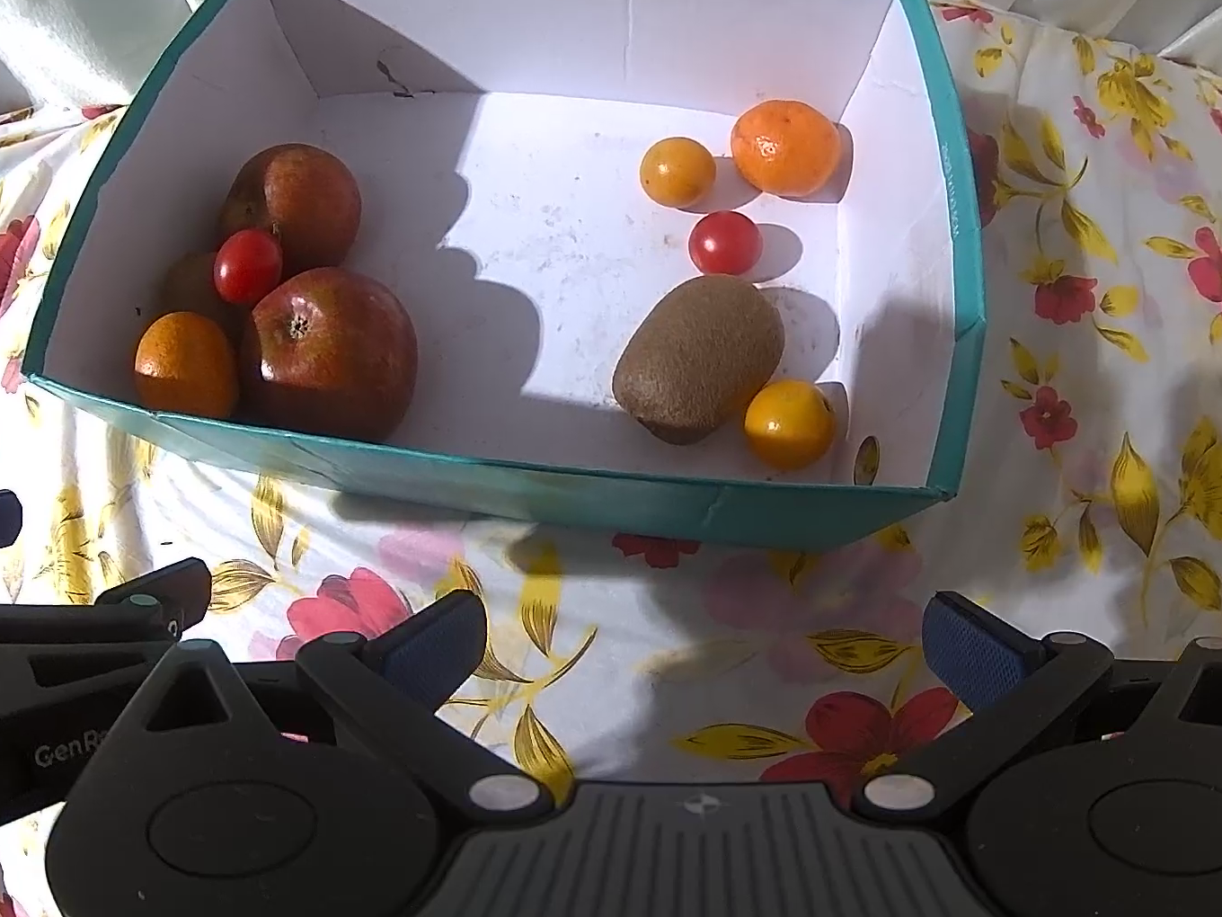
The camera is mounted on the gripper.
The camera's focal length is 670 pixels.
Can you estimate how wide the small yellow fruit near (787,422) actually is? 33 millimetres
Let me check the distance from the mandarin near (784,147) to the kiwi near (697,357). 106 millimetres
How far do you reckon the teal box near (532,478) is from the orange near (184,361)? 136 millimetres
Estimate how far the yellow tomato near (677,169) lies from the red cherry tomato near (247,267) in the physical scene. 174 millimetres
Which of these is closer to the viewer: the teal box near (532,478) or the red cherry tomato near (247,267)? The teal box
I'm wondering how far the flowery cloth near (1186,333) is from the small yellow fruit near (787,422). 253 millimetres
